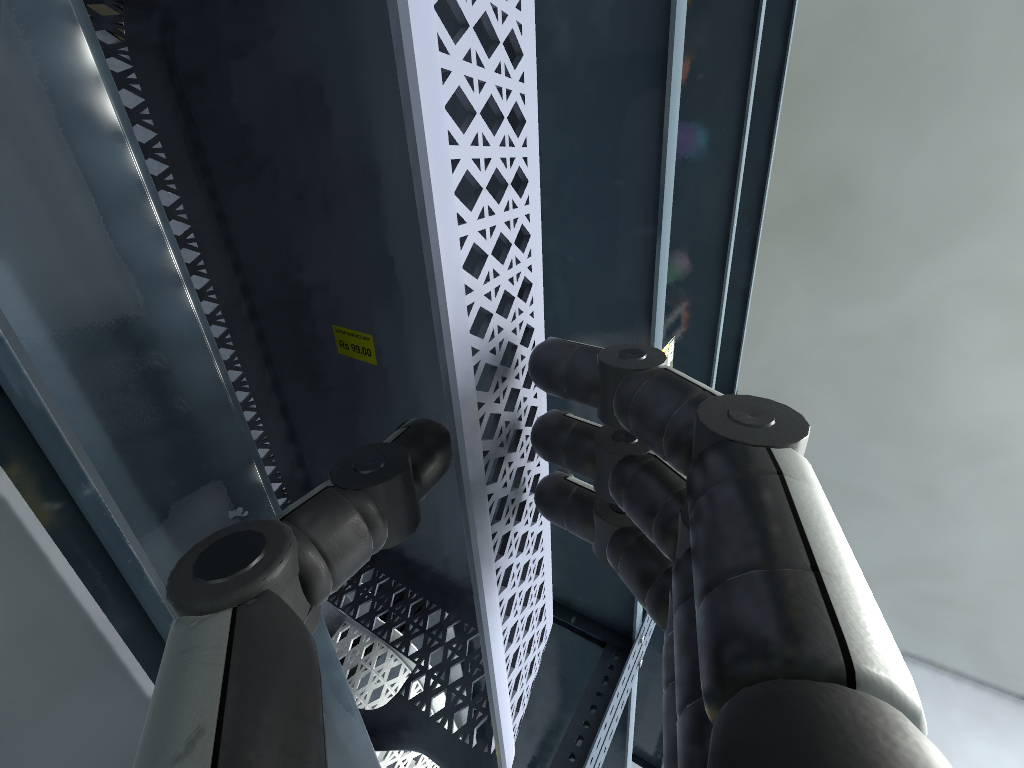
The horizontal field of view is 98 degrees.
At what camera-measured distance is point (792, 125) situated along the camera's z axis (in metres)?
1.437

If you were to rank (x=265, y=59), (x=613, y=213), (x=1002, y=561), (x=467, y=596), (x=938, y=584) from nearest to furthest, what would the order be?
(x=265, y=59)
(x=467, y=596)
(x=613, y=213)
(x=1002, y=561)
(x=938, y=584)

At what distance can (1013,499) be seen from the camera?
1515 millimetres

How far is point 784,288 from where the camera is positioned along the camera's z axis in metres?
1.633

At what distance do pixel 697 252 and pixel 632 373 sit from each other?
0.771 m

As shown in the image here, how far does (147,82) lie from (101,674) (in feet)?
1.845

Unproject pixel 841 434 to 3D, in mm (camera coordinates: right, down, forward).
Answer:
(1281, 196, 1725)

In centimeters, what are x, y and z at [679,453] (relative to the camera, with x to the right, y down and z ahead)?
(3.1, 1.3, 8.2)

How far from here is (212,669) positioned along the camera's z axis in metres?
0.063

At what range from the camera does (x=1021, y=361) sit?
136.8 cm

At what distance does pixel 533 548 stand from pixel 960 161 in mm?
1824

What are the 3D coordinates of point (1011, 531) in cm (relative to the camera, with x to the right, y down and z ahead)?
(175.0, 51.7, 155.4)

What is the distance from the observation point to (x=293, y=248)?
0.219m

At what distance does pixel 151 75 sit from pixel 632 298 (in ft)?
1.268

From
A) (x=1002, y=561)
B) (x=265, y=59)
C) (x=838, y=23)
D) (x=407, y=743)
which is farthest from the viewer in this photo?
(x=1002, y=561)

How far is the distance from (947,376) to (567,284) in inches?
67.33

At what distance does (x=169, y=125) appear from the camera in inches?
8.68

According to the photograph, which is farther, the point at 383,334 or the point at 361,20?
the point at 383,334

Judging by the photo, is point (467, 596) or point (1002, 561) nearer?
point (467, 596)

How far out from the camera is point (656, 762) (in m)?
1.461

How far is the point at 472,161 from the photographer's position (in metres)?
0.092

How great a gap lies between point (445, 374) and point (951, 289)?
192.3cm

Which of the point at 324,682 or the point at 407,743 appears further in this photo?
the point at 407,743
